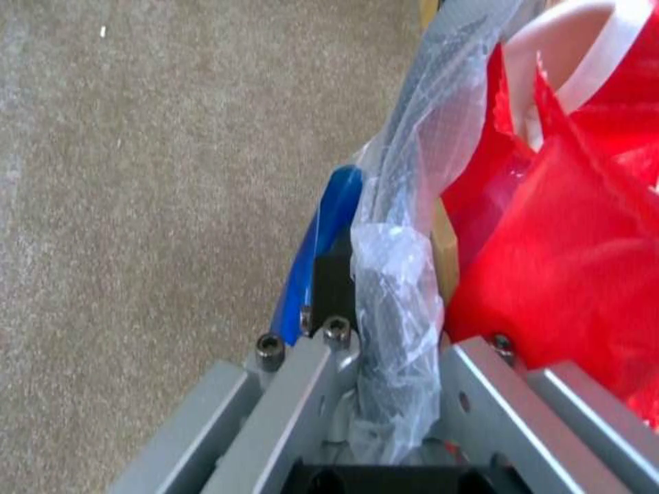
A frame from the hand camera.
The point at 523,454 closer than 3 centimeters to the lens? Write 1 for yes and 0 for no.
0
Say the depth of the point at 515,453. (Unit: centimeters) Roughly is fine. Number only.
7
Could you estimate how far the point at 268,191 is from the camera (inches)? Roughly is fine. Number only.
16
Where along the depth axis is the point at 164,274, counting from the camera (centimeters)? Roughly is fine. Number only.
36
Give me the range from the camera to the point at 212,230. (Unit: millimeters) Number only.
378
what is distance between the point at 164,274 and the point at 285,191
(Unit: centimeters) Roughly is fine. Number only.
15
